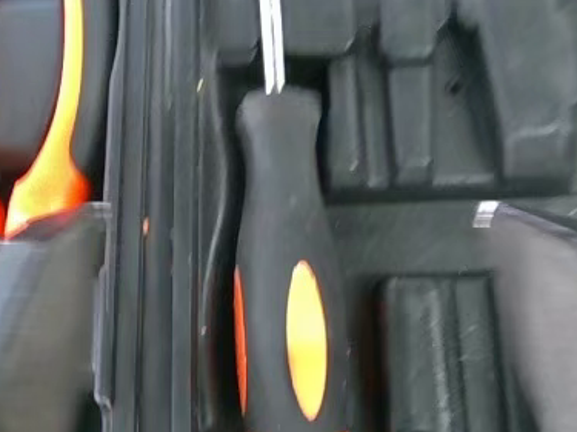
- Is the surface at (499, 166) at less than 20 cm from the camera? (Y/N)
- Y
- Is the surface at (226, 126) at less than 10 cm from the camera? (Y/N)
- N
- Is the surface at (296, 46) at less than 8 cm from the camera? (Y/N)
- N
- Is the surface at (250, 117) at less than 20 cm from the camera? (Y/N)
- Y
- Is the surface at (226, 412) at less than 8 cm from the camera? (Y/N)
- N
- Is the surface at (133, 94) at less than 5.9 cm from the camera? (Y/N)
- N
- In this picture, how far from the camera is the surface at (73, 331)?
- 10.1 cm.
